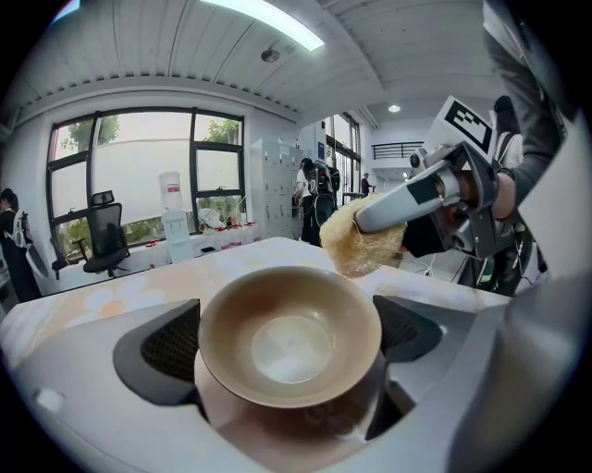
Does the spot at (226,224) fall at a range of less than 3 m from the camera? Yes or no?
yes
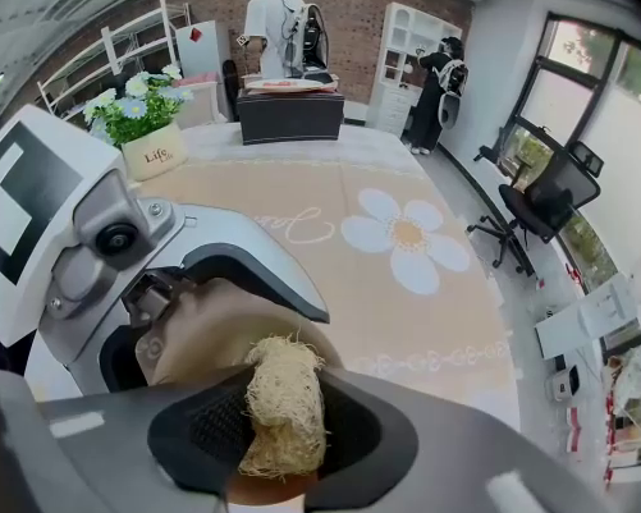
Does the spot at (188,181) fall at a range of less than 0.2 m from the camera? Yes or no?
no
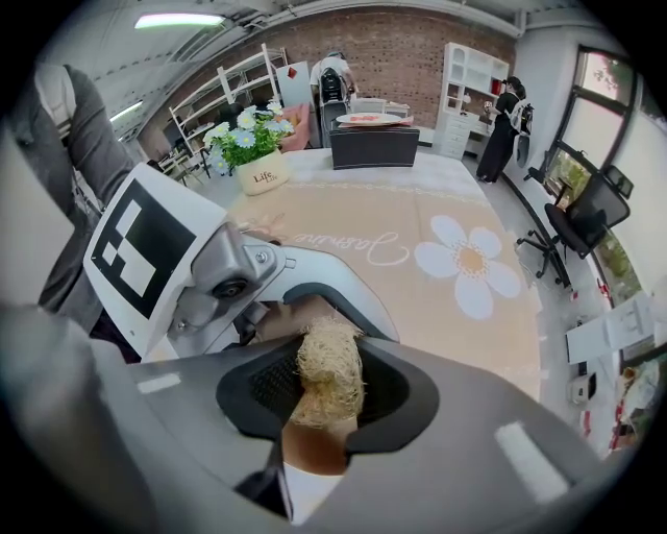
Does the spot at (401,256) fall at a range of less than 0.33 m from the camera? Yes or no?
yes
